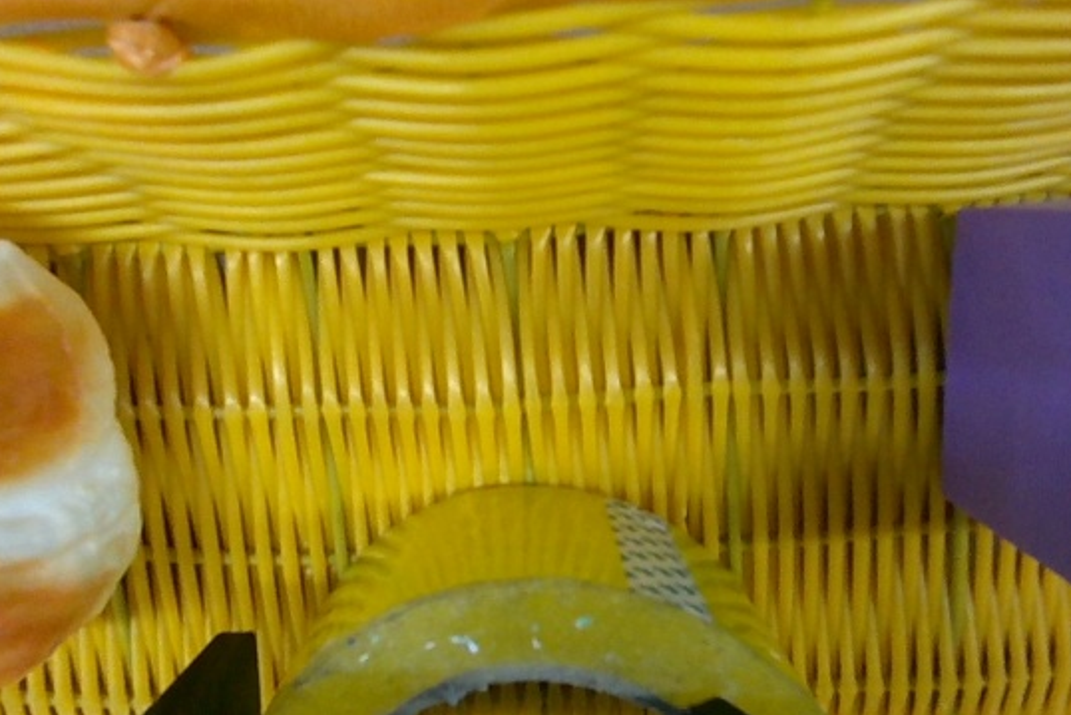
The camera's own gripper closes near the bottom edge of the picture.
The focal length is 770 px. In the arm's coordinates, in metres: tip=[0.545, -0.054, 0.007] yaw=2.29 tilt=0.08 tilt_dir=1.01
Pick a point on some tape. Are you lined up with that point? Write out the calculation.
Tape: at (528, 622)
Spot straight below the gripper: (486, 661)
Error right in the image ≈ 0.008 m
Error up in the image ≈ 0.032 m
Image right, in the arm's axes = (cos(yaw), sin(yaw)) = (cos(2.29), sin(2.29)) = (-0.659, 0.752)
Image up, in the arm's axes = (-sin(yaw), cos(yaw)) = (-0.752, -0.659)
Move = error right × image right + error up × image up = 0.008 × (-0.659, 0.752) + 0.032 × (-0.752, -0.659) = (-0.029, -0.015) m
Goal = tip + move = (0.545, -0.054) + (-0.029, -0.015) = (0.516, -0.069) m
Length of the move = √((-0.029)² + (-0.015)²) = 0.033 m
Lined up (within 0.02 m)? 0.033 ≥ 0.02, so no
